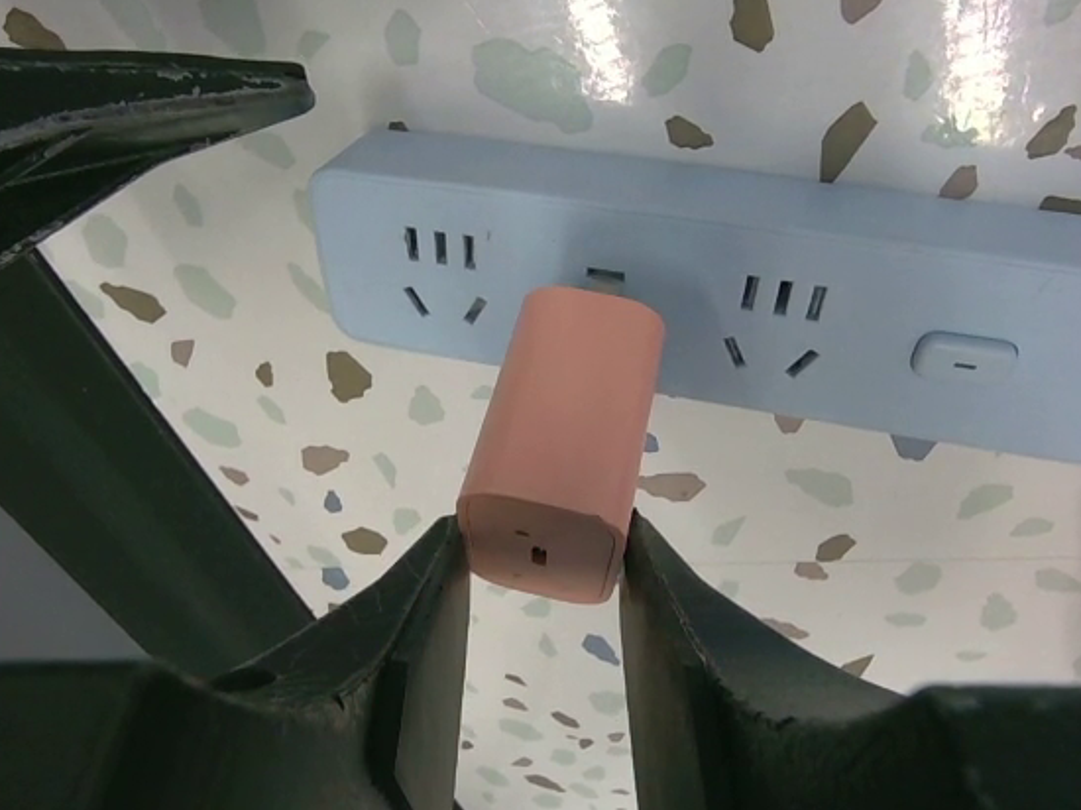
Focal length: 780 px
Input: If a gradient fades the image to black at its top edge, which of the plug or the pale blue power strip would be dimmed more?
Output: the pale blue power strip
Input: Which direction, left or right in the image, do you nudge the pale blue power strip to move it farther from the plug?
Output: right
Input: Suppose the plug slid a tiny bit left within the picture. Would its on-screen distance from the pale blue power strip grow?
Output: yes
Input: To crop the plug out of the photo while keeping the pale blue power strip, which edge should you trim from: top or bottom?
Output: bottom
